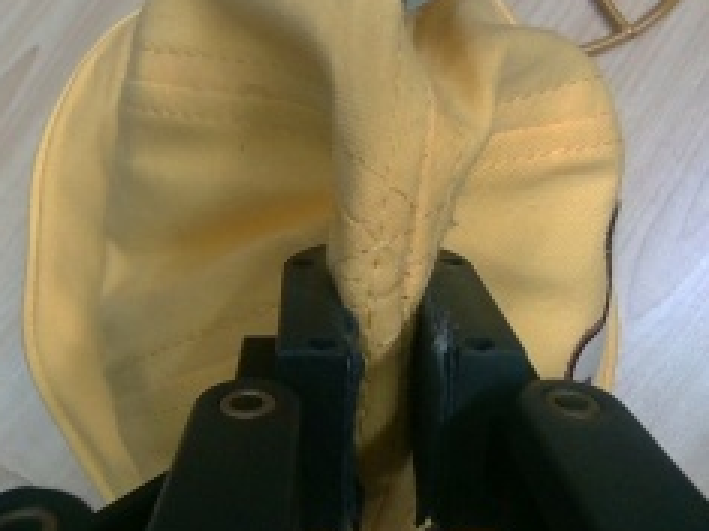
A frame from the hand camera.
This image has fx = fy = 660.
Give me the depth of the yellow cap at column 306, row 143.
12.3 centimetres
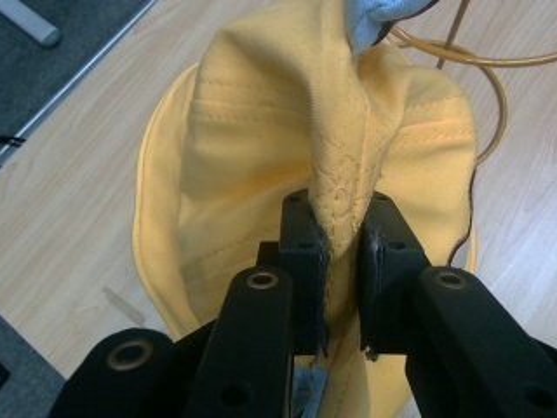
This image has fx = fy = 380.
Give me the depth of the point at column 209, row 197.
14.6 centimetres
